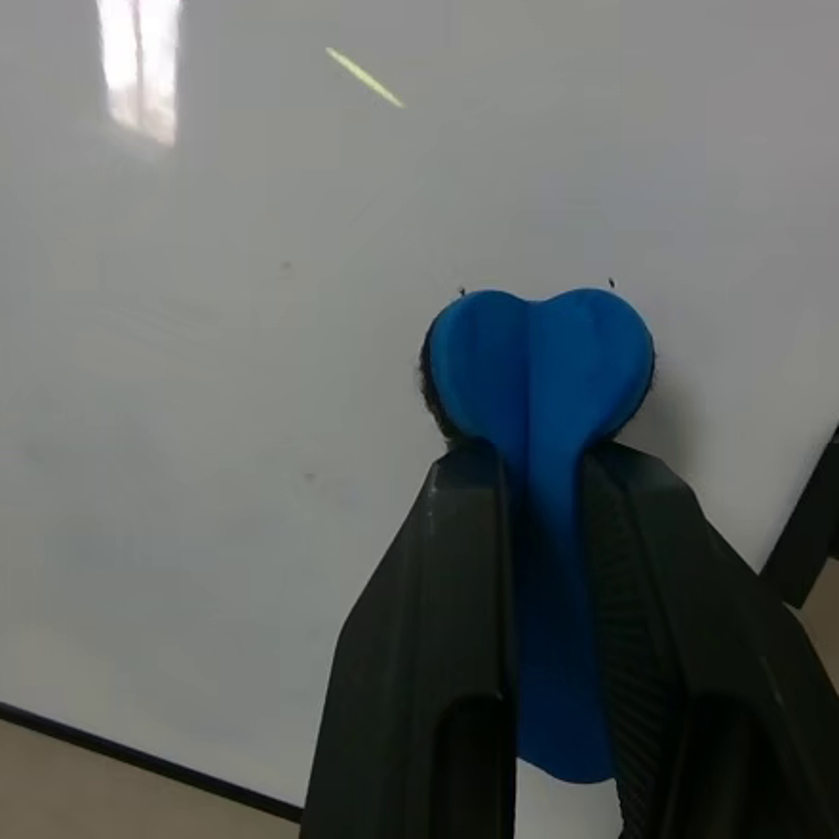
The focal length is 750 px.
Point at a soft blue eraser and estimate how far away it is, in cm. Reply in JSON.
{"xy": [539, 371], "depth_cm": 10.1}
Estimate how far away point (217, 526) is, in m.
0.14
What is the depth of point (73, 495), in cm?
14.0
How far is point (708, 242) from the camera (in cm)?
11.9
